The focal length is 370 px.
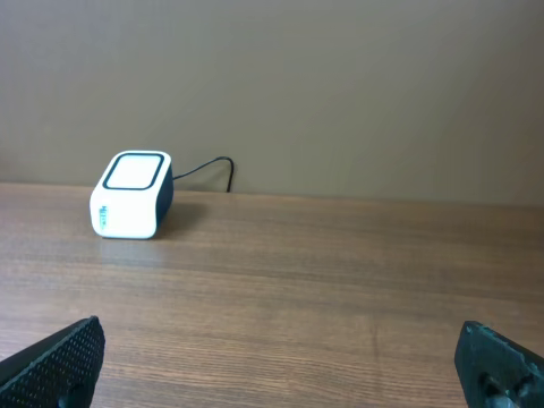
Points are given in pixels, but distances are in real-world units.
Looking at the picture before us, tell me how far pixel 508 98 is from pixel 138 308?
576 millimetres

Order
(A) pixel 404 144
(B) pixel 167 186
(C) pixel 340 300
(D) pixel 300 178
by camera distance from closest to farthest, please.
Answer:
(C) pixel 340 300 < (B) pixel 167 186 < (A) pixel 404 144 < (D) pixel 300 178

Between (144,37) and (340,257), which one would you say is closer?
(340,257)

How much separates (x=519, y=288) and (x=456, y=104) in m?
0.283

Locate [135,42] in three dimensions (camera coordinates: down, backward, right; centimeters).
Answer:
(-24.3, -55.4, -20.5)

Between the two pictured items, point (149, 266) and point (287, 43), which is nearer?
point (149, 266)

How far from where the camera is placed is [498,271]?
1.424 feet

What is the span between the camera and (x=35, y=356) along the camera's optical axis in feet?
0.236

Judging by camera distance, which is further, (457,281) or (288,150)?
(288,150)

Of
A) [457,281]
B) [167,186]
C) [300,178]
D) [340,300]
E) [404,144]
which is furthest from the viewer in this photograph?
[300,178]

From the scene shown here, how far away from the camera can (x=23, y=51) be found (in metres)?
0.575

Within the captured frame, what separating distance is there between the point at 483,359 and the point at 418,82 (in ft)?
1.747

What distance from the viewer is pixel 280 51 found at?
538 mm

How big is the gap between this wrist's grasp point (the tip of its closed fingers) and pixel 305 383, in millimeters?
230

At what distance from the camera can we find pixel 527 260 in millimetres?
454

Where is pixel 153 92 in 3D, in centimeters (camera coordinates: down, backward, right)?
(-17.7, -58.4, -18.7)

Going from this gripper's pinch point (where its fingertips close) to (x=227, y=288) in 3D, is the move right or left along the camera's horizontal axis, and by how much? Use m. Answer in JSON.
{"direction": "left", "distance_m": 0.051}

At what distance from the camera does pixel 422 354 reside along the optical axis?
323 millimetres

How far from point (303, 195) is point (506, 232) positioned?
1.017ft

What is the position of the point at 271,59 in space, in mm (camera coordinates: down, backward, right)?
(-215, -544, 0)

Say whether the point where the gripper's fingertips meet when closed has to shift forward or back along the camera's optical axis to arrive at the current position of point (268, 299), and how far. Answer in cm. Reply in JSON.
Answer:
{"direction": "forward", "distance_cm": 29.4}

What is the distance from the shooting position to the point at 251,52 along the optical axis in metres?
0.543

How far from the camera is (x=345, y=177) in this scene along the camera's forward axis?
0.614m

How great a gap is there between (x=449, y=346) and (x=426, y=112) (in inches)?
14.15

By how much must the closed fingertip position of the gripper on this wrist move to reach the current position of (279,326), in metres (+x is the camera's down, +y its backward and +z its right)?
(0.083, -0.258, 0.005)

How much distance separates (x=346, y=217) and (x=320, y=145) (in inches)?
4.90

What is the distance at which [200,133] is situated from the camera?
1.989ft
